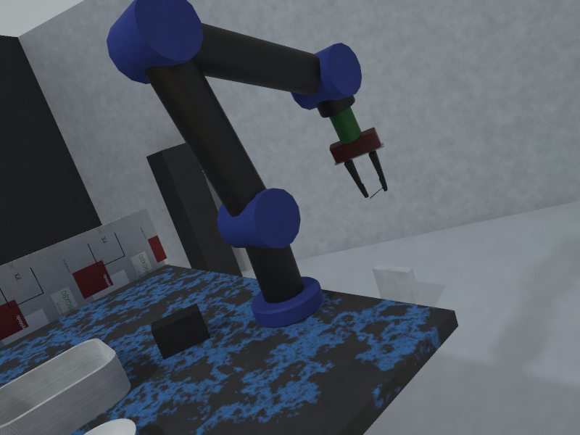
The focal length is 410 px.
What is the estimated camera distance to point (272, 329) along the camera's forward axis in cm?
72.4

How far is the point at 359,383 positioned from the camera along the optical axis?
0.51m

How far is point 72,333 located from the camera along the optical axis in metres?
1.06

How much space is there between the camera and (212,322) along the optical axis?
83.7 centimetres

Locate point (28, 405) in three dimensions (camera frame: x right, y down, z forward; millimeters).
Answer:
(-463, 334, 722)

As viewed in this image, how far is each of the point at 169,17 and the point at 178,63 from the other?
0.06 meters

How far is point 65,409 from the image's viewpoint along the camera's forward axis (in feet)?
2.01

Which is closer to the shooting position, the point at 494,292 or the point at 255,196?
the point at 255,196

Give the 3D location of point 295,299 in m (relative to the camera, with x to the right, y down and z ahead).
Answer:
(0.010, 0.146, 0.730)

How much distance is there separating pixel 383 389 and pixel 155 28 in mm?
565

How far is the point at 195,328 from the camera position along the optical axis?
2.495 ft

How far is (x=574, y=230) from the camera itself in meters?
2.36

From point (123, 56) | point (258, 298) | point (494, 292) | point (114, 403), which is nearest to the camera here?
point (123, 56)

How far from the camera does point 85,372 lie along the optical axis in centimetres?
78.1

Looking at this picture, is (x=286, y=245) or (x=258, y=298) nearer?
(x=286, y=245)

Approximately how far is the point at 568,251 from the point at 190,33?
2289mm

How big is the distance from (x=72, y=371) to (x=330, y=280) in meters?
2.16
